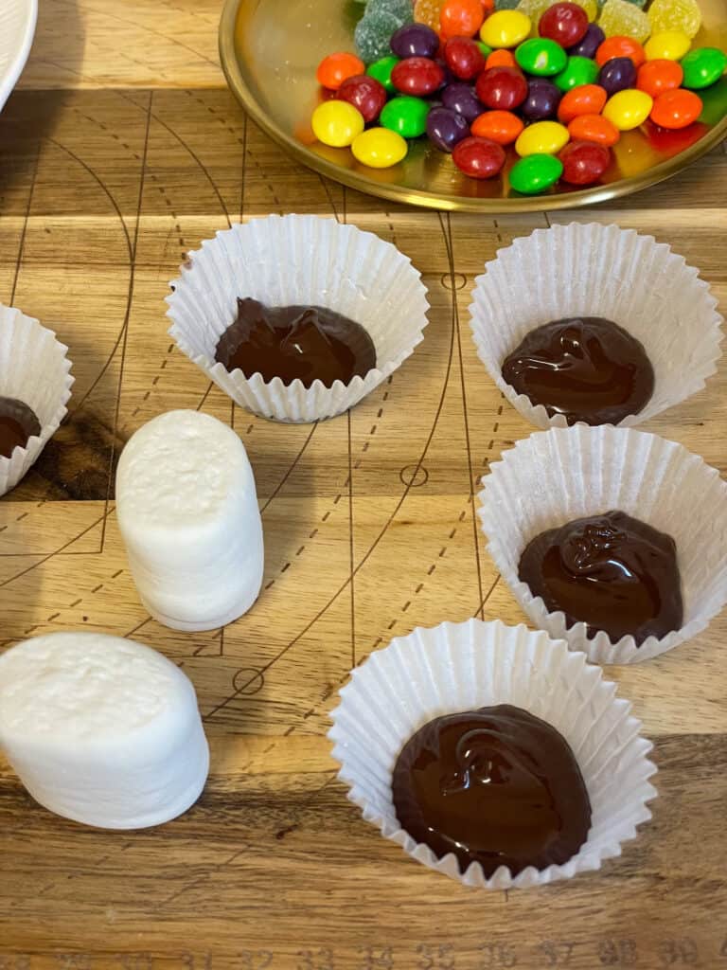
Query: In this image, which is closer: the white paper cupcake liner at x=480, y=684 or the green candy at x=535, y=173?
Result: white paper cupcake liner
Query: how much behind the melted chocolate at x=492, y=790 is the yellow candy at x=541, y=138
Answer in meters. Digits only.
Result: 0.094
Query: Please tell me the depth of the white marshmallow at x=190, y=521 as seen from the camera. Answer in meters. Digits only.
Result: 0.286
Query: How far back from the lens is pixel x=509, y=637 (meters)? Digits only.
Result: 0.294
